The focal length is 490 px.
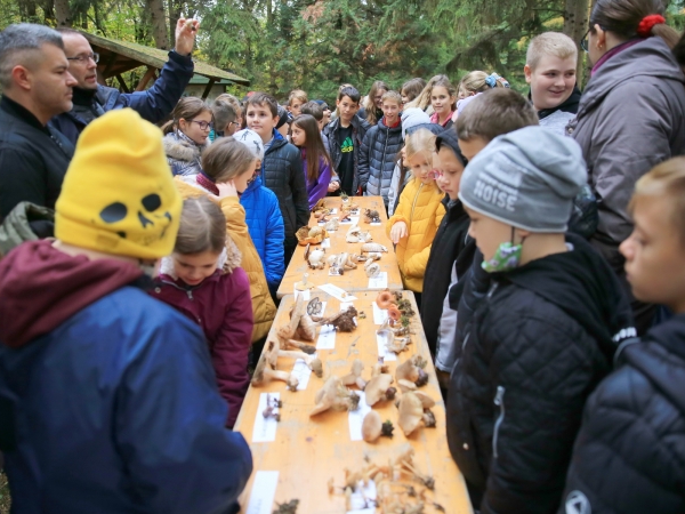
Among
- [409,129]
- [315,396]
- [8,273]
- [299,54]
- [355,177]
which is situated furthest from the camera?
[299,54]

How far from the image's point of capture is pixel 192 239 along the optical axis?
2.01 metres

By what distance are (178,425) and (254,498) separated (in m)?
0.61

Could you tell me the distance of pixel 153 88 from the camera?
147 inches

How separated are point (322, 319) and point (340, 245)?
1606 millimetres

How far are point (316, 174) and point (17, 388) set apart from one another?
5.05m

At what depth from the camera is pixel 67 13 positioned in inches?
461

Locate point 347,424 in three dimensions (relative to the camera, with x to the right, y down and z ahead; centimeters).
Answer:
(2, 64, 190)

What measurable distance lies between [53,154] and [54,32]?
25.9 inches

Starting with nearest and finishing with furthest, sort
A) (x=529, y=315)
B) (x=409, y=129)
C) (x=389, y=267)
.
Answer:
(x=529, y=315) → (x=389, y=267) → (x=409, y=129)

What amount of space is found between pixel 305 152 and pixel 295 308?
3662mm

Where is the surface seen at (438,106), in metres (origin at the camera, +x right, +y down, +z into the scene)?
(1.09, -1.70, 5.64)

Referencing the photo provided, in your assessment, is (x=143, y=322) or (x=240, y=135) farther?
(x=240, y=135)

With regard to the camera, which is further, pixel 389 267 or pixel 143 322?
pixel 389 267

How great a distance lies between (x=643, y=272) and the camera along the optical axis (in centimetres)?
117

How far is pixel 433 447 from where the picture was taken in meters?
1.76

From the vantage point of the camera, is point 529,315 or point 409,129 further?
point 409,129

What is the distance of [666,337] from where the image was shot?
1.05m

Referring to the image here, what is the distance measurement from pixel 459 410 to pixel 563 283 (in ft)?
1.73

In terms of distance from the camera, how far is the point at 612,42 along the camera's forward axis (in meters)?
2.47

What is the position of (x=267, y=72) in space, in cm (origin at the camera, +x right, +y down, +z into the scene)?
(-300, -738, 1975)

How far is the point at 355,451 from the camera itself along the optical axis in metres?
1.75

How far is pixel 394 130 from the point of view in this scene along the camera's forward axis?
6.32 m
